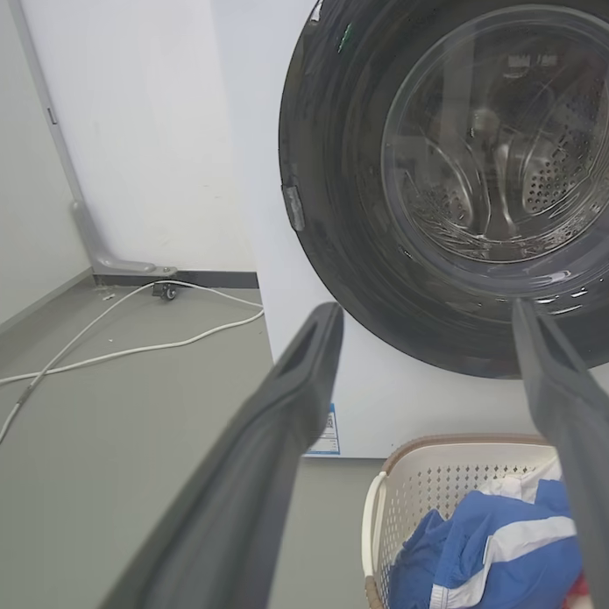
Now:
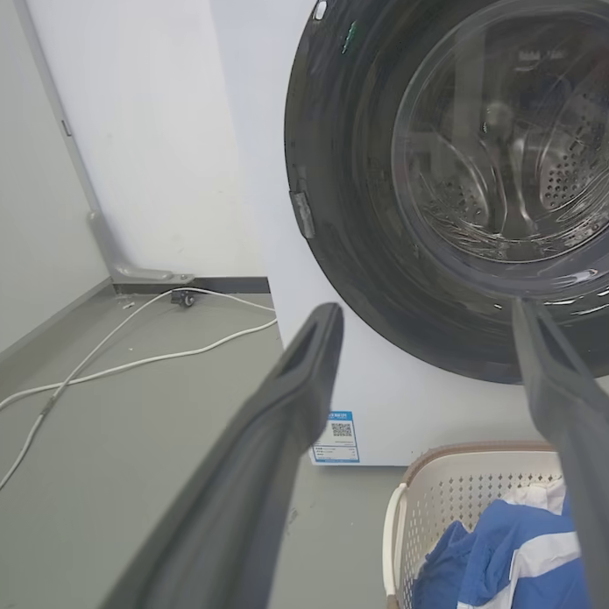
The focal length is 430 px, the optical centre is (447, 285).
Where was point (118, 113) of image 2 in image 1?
[106, 103]
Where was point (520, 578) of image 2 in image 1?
[494, 563]
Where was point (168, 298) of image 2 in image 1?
[150, 290]
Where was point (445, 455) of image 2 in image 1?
[424, 446]
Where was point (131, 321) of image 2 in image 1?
[110, 312]
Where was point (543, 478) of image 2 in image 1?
[518, 470]
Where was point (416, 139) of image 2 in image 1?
[405, 142]
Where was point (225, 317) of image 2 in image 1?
[207, 311]
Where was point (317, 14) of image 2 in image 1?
[315, 16]
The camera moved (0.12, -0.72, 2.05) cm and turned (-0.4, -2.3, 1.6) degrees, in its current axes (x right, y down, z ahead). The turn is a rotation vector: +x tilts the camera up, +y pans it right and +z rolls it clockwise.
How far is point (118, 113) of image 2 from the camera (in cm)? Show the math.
Same point in image 1: (106, 103)
Lens distortion: too large to triangulate
Depth ≈ 95.8 cm
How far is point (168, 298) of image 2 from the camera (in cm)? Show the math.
Same point in image 1: (150, 290)
Lens distortion: small
Without the rotation = (150, 290) rotated by (0.4, 2.3, -1.6) degrees = (175, 295)
Parallax in x = 175 - 168 = 7 px, too small to triangulate
Depth ≈ 117.5 cm
